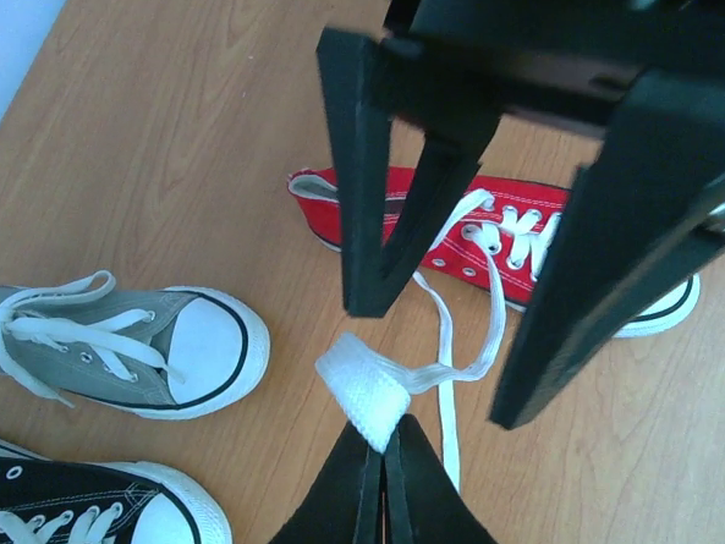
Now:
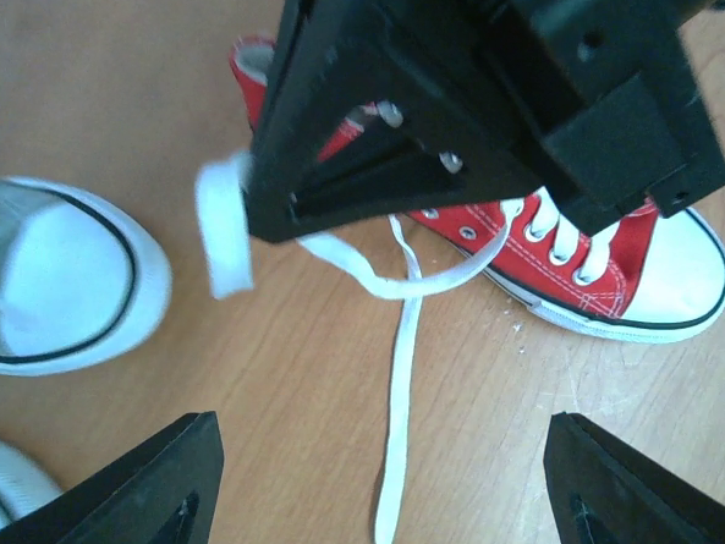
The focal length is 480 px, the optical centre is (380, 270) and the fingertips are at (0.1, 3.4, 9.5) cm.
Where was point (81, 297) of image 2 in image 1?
[213, 357]
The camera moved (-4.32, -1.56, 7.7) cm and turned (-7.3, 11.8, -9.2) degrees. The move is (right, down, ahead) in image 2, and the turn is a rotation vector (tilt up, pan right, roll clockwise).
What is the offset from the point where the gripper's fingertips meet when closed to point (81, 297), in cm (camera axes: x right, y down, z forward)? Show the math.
In image 1: (213, 357)
Lens distortion: small
With the camera's turn undone = (213, 357) rotated by (7.3, -11.8, 9.2) degrees = (87, 262)
Parallax in y = 262 - 297 = -35 px
Pixels from centre = 262 - 270 = -8 px
Depth = (focal length * move down - pixels from centre * move ahead) / parallax = (480 * (-1.56) - (-8) * 7.7) / (-35) = (-748.8 - (-61.6)) / (-35) = -687.2 / (-35) = 19.6 cm
Right of the camera: about -12.4 cm
Down from the camera: about 1.1 cm
Offset = (right, down, depth) - fingertips = (-12.4, 1.1, 19.6) - (0.1, 3.4, 9.5) = (-12.5, -2.3, 10.1) cm
Is that point where the fingertips would close? no
